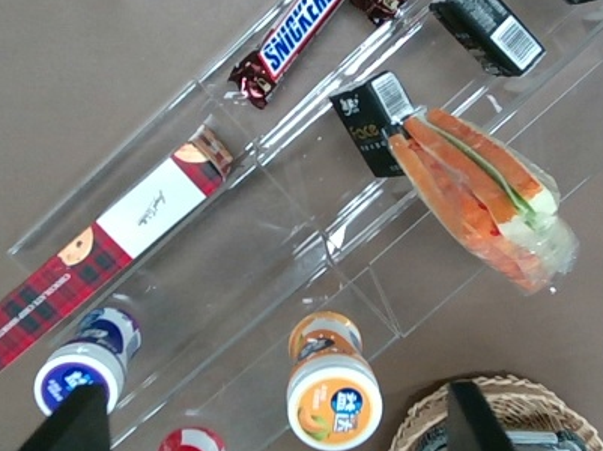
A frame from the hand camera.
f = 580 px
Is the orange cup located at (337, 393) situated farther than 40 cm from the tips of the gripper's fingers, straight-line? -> no
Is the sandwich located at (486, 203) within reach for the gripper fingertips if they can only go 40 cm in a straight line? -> yes
